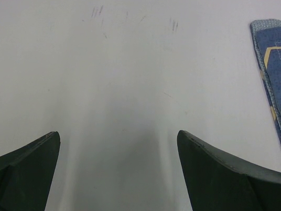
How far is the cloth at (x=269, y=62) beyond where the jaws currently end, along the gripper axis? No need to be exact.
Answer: 9 cm.
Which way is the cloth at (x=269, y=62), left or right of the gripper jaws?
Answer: Right.
